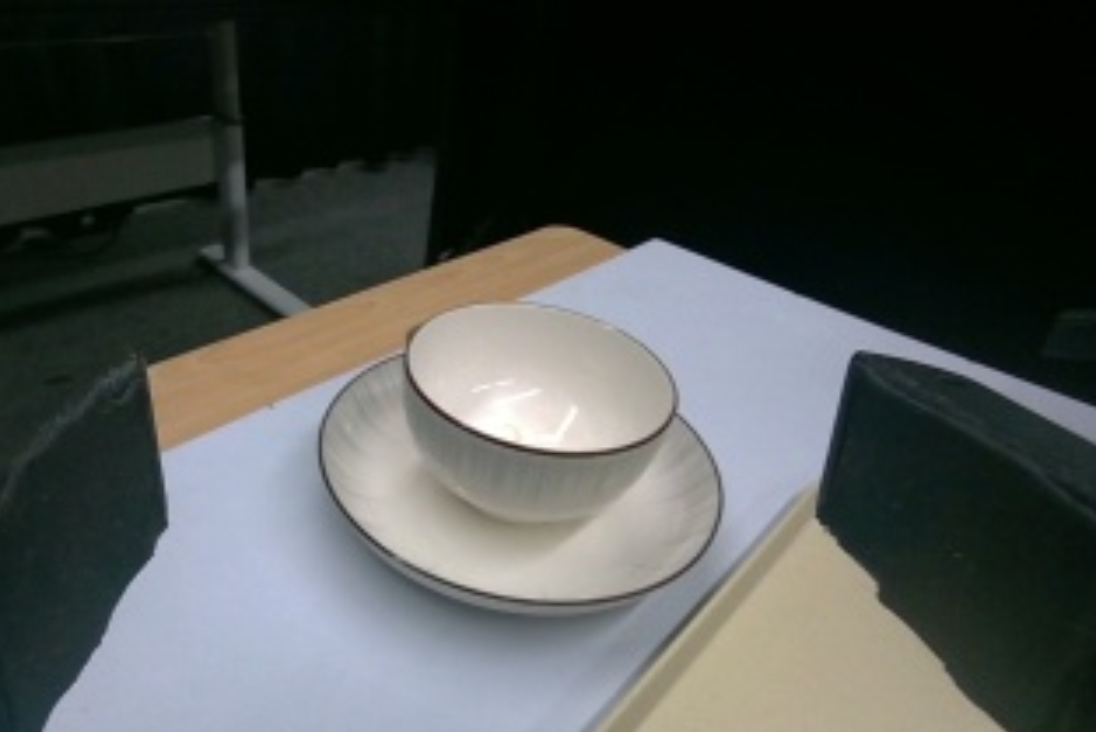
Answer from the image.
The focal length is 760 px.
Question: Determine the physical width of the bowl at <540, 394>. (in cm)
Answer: 11.1 cm.

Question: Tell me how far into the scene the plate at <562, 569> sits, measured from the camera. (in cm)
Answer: 32.3 cm.

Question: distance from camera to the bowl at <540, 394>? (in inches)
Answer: 14.5 in.

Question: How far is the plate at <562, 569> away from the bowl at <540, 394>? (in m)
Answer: 0.089 m.

